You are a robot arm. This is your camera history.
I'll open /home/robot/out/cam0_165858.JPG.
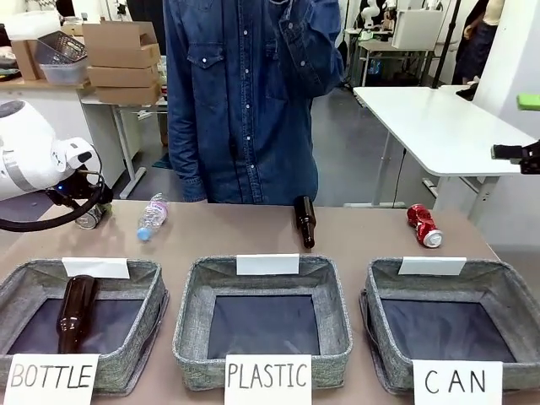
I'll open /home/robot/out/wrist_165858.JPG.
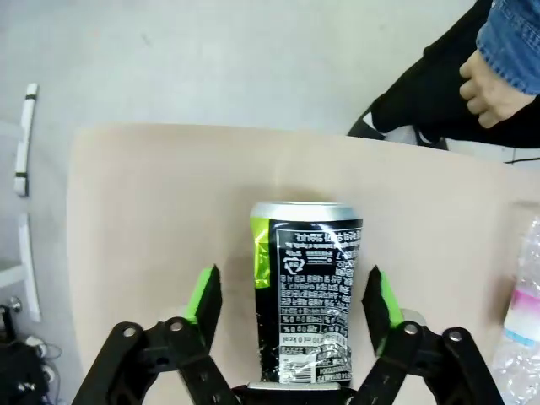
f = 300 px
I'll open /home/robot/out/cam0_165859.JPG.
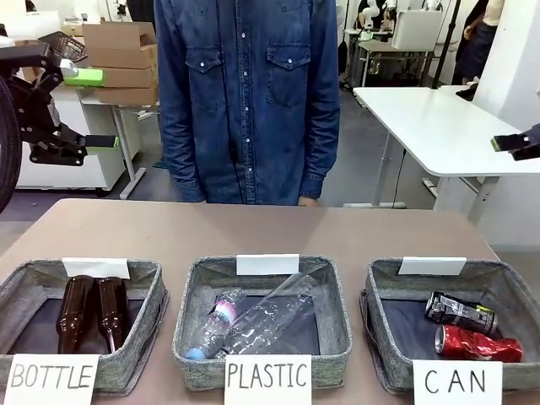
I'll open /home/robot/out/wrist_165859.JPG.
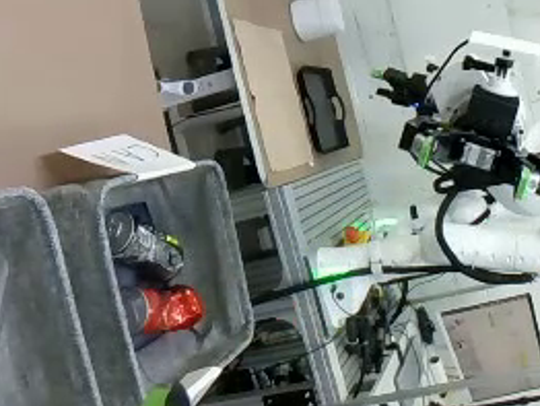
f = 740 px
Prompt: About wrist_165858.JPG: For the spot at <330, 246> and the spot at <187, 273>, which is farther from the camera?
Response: spot at <187, 273>

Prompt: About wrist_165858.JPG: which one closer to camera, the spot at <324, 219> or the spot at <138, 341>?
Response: spot at <138, 341>

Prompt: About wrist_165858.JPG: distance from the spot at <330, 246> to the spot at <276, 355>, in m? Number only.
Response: 0.057

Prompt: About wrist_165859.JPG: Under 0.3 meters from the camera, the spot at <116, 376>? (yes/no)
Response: no

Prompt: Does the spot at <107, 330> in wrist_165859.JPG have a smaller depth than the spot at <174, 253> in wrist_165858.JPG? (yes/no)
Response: no

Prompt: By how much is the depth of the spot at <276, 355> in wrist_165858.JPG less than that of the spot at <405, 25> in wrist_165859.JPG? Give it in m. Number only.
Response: 2.617

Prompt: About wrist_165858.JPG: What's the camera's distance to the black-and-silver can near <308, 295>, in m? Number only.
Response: 0.126

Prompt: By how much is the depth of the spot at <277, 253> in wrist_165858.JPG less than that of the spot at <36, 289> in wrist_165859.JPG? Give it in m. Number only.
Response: 0.434

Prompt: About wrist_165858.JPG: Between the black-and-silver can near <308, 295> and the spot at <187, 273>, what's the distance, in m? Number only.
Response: 0.077

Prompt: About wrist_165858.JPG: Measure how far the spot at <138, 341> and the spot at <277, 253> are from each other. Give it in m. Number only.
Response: 0.065

